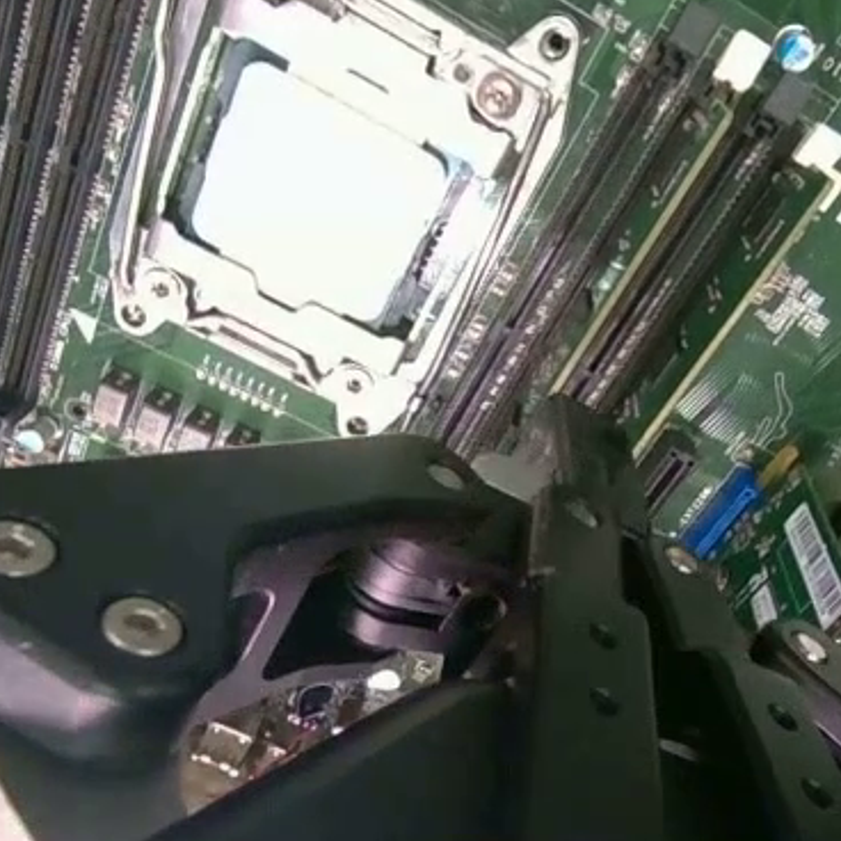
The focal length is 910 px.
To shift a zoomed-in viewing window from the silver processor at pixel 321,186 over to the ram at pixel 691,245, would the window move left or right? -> right
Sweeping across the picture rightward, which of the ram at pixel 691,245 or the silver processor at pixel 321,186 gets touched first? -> the silver processor
